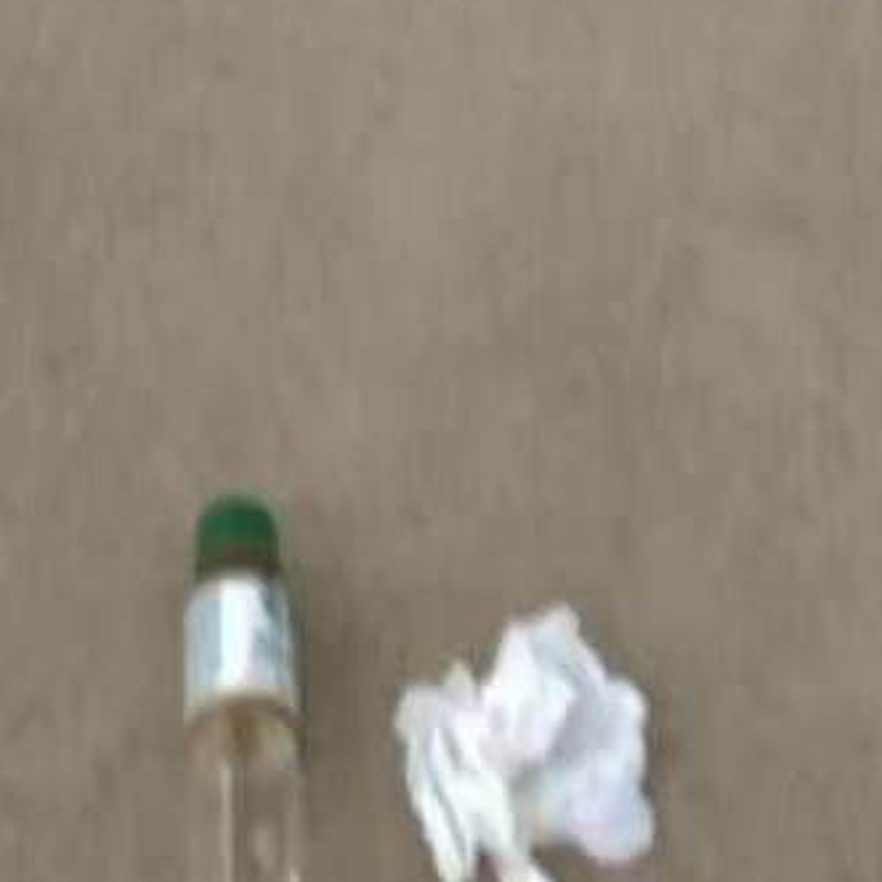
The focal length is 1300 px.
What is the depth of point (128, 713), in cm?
61.6
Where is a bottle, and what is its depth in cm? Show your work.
Pixel: (245, 747)
Endpoints: (188, 732), (302, 728)
Size in pixels = √((302 - 188)² + (732 - 728)²) = 114 px
Physical size ≈ 5.0 cm
Distance from the camera = focal length · physical size / size in pixels = 1300 · 5.0 / 114 = 57.0 cm
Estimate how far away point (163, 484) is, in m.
0.673
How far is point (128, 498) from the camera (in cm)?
67.0
